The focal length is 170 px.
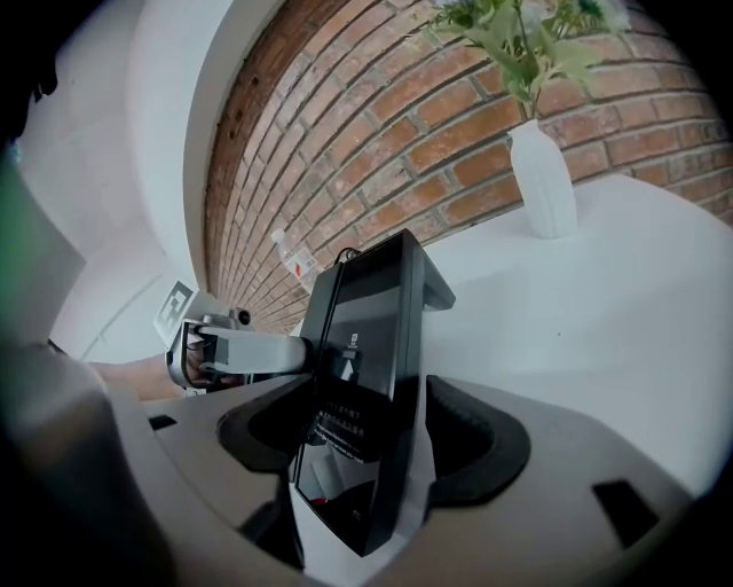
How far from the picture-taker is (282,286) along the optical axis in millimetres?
773

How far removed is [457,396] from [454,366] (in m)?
0.060

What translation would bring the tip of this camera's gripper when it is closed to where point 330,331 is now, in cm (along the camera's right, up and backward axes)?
(-2.1, 2.3, -2.0)

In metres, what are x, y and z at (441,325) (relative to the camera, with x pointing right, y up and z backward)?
(0.077, -0.035, -0.171)

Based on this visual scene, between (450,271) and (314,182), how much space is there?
377 mm

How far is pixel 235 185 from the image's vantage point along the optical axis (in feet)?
1.599

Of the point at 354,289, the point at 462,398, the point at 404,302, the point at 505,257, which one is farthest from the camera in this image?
the point at 505,257

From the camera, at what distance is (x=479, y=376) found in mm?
106

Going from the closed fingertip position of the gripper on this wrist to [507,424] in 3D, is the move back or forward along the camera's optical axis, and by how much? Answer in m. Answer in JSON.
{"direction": "back", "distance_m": 0.061}

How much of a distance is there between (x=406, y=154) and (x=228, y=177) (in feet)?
2.144

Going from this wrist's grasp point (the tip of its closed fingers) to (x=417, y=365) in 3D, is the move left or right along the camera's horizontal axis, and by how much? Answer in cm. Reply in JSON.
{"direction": "right", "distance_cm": 3.8}

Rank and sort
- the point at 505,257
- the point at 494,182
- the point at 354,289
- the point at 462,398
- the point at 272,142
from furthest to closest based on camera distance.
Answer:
1. the point at 272,142
2. the point at 494,182
3. the point at 505,257
4. the point at 354,289
5. the point at 462,398

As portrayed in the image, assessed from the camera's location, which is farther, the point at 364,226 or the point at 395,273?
the point at 364,226

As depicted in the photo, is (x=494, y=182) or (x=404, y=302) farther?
(x=494, y=182)

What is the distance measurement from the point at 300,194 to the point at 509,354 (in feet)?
1.726

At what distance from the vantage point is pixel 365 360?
0.340 ft

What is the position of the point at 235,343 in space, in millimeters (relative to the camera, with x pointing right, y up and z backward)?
(-97, -38, -106)

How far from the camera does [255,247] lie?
66.8 centimetres

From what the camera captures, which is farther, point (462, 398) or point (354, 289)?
point (354, 289)

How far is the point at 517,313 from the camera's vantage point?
0.397 feet

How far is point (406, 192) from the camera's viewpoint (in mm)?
314

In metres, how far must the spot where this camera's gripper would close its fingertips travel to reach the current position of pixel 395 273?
0.070

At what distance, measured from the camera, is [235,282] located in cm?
108.6

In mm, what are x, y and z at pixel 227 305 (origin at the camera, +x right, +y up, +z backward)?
(-1702, -165, -1754)

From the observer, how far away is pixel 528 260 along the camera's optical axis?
5.93 inches

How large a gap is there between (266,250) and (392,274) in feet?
2.335

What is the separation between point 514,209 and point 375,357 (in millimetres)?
353
